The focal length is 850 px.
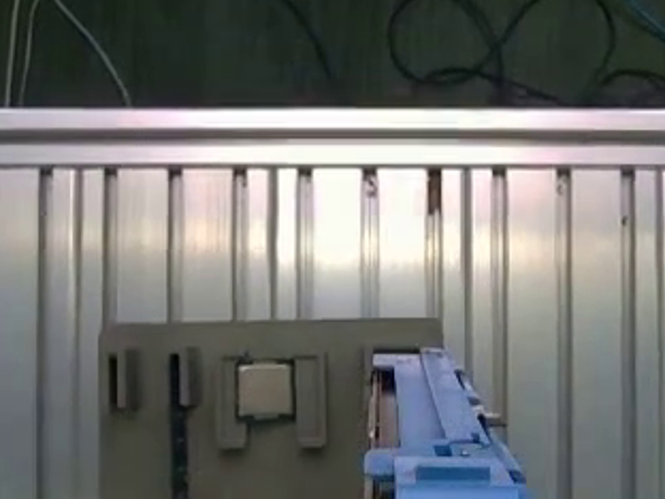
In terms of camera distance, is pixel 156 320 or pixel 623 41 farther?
pixel 623 41

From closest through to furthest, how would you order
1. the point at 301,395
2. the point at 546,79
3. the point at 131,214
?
the point at 301,395, the point at 131,214, the point at 546,79

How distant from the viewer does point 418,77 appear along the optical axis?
54.79 inches

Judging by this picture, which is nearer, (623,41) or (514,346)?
(514,346)

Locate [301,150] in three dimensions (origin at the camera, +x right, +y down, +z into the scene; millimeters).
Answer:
(-18, -60, 532)

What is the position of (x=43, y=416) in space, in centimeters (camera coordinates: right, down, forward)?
(-17.7, 10.3, 52.3)

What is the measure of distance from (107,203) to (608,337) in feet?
1.051

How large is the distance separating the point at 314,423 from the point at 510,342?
0.129m

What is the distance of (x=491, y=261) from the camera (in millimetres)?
519

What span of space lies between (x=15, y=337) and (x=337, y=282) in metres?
0.201

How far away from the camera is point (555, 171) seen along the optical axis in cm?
52.3

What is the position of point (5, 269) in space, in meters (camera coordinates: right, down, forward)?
(-0.201, 0.013, 0.533)

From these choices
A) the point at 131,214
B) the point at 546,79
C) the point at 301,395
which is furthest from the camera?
the point at 546,79

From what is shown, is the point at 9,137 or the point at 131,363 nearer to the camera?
the point at 131,363

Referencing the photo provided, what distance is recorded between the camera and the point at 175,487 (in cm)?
48.9

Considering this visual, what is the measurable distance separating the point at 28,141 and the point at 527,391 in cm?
34.6

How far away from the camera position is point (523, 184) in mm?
523

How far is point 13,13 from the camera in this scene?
144.9 cm

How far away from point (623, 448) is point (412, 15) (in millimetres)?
1030

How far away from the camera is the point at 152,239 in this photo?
531 mm

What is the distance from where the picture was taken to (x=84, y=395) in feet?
1.712

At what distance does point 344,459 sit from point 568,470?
13.8cm

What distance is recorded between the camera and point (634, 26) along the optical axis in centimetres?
138.3
